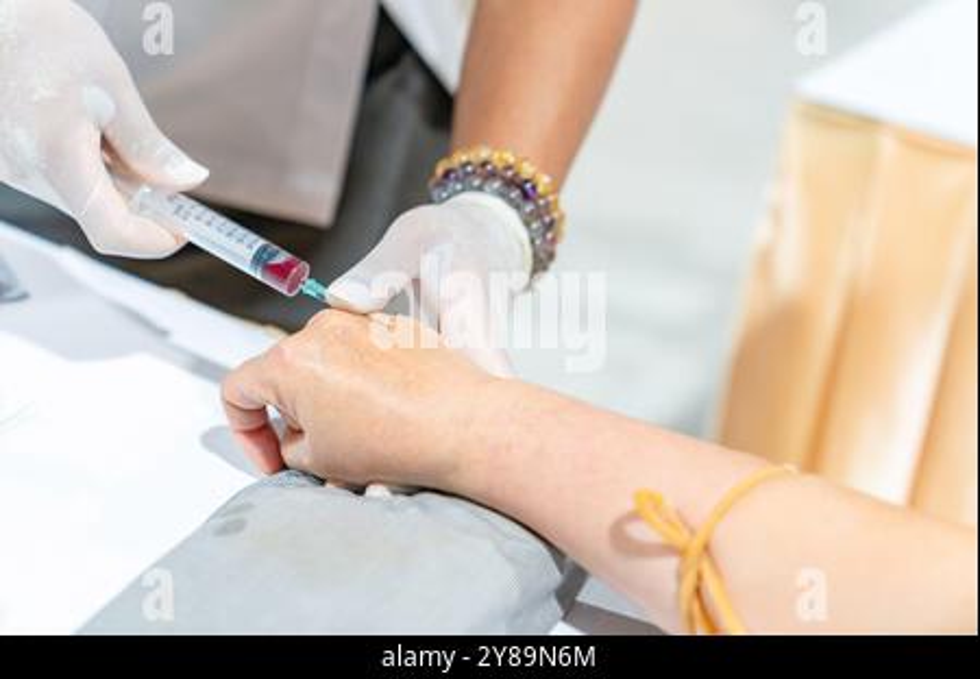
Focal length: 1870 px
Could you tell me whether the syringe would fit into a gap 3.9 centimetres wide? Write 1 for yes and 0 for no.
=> 1
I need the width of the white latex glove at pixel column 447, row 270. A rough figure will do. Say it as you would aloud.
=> nine centimetres
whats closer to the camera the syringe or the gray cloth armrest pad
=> the gray cloth armrest pad
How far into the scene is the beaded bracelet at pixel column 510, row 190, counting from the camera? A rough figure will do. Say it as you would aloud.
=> eighty-nine centimetres
